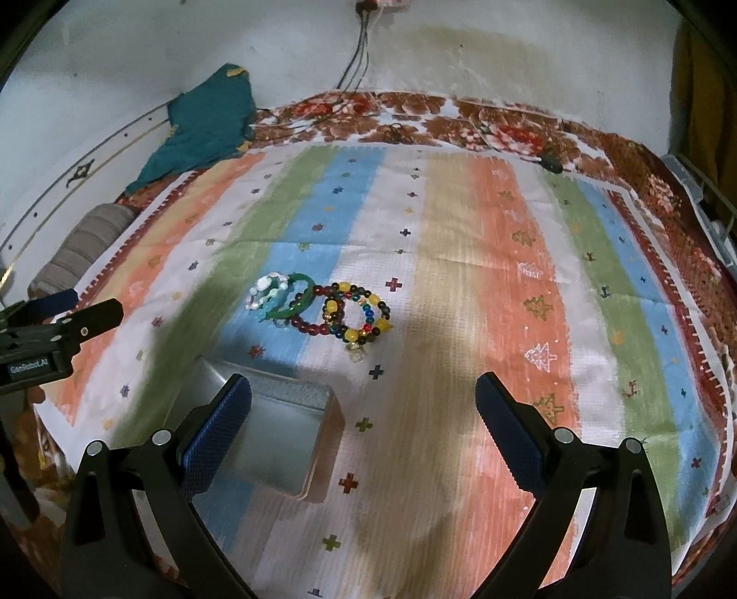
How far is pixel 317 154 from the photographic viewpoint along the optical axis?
0.635 metres

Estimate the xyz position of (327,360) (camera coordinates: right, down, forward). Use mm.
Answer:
(-44, 63, 299)

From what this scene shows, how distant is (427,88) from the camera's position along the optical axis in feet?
2.447

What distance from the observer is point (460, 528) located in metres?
0.177

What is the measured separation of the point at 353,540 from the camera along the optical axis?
174mm

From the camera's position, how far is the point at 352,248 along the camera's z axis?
1.313 ft

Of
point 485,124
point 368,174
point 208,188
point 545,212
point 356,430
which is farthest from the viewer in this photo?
point 485,124

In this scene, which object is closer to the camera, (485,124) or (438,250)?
(438,250)

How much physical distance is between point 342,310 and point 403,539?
0.256 metres

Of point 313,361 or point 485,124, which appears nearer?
point 313,361

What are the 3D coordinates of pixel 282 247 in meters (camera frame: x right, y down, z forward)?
(-0.132, -0.084, 0.421)

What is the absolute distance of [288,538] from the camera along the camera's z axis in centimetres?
17.2

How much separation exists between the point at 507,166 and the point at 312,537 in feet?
2.470

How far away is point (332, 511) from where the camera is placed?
19.4cm

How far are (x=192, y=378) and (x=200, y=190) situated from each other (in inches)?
22.87

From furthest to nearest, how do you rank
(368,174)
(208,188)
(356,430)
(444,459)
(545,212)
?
(208,188), (368,174), (545,212), (356,430), (444,459)

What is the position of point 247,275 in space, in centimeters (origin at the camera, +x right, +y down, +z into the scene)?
(-17.6, -3.8, 38.9)

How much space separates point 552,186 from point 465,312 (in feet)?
1.497

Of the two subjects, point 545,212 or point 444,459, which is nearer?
point 444,459

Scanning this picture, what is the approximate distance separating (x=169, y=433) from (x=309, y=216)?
0.450m

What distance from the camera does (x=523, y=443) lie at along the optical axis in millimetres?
69

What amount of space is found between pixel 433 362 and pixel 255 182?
1.809 feet

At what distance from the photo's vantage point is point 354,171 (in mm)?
562
